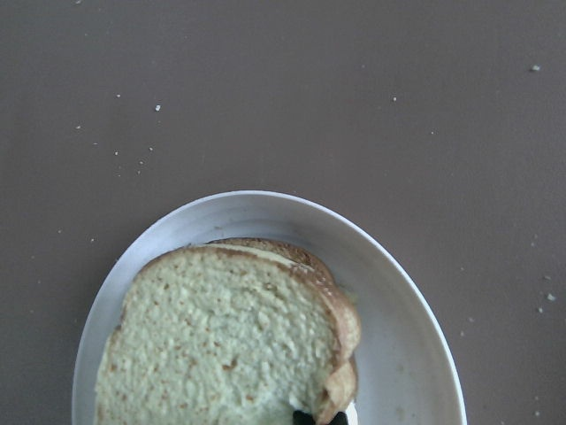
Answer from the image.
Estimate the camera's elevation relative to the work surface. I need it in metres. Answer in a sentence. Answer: It's 0.205 meters up.
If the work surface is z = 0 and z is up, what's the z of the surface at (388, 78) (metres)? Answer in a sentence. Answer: Its height is 0.000 meters.
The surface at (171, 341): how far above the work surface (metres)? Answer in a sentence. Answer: Its height is 0.061 meters.
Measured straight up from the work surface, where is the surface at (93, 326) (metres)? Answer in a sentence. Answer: Its height is 0.025 meters.
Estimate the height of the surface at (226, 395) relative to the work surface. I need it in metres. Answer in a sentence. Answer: It's 0.061 meters up.
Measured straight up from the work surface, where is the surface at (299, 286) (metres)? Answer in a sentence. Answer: It's 0.059 meters up.
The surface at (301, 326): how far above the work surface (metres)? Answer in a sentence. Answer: Its height is 0.059 meters.
